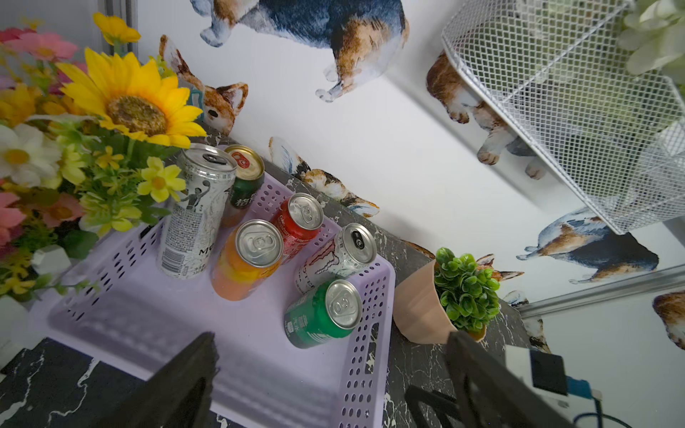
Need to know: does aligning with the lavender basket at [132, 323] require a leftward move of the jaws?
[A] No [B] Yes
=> [B]
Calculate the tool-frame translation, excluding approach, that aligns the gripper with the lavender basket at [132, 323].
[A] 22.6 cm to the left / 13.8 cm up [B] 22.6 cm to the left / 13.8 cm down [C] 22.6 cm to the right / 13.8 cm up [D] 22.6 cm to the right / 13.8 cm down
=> [B]
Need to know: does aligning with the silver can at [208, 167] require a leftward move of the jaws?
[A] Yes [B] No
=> [A]
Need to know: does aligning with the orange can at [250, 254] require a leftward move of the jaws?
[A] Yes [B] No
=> [A]
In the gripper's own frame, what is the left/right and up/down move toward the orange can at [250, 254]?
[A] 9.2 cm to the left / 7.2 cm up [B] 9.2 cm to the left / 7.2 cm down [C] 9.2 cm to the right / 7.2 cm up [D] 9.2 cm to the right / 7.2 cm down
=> [B]
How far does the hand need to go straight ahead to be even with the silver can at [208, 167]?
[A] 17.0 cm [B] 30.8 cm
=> [A]
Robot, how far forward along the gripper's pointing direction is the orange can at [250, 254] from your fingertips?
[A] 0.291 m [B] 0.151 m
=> [B]
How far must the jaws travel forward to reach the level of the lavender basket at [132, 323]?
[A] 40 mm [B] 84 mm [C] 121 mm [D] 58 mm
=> [C]
